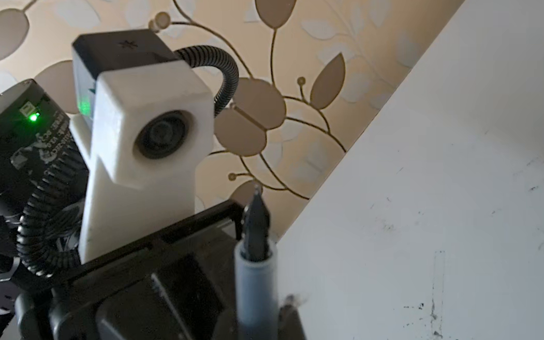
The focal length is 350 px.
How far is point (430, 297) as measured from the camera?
403mm

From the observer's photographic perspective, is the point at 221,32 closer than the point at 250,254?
No

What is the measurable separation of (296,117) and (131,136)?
0.622 m

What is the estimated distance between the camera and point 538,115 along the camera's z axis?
39.8cm

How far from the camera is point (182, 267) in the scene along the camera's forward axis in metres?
0.142

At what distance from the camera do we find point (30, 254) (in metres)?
0.143

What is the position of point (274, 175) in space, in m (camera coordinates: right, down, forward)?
(0.004, 0.008, 0.747)

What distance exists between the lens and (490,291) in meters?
0.357

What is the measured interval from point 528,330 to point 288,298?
350 millimetres

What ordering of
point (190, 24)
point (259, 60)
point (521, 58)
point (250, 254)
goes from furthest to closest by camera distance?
point (259, 60)
point (190, 24)
point (521, 58)
point (250, 254)

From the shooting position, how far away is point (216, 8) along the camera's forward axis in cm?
59.5

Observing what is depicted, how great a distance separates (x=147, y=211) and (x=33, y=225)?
46mm

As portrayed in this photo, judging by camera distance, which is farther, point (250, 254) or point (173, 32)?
point (173, 32)

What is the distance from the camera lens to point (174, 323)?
0.401ft

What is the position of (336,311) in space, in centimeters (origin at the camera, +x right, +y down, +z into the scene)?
(8.7, 17.9, 50.5)

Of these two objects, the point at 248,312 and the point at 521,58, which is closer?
the point at 248,312

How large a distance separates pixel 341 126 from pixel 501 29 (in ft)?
1.028

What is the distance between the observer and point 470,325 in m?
0.359

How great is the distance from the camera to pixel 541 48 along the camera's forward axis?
43.4cm

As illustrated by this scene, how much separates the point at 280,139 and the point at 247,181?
0.362 feet

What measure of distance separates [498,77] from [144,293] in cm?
51.0

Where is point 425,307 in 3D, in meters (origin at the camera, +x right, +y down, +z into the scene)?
(0.165, 0.137, 0.403)

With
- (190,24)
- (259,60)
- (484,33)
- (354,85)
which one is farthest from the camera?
(354,85)
